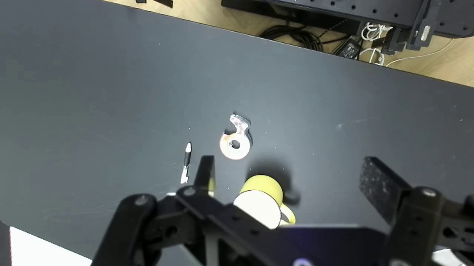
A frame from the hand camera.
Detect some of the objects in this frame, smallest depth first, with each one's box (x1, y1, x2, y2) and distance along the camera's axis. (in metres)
- yellow mug: [233, 175, 296, 229]; 0.494 m
- black and white pen: [180, 142, 191, 184]; 0.625 m

